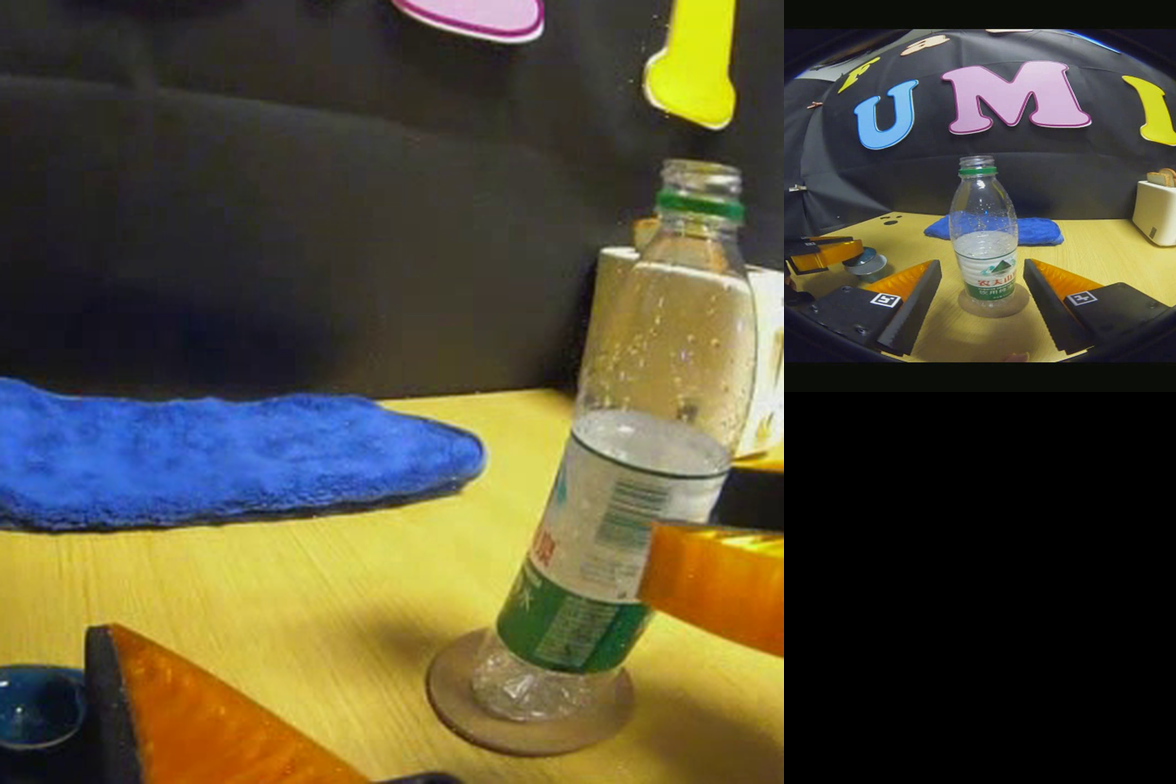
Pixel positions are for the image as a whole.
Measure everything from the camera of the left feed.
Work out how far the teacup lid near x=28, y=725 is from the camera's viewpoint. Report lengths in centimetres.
About 11.0 centimetres from the camera.
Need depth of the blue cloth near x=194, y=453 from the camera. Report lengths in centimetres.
The blue cloth near x=194, y=453 sits about 43.2 centimetres away.
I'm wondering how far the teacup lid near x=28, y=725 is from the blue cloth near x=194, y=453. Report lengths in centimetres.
Roughly 33.0 centimetres in a straight line.
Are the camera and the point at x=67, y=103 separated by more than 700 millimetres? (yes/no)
No
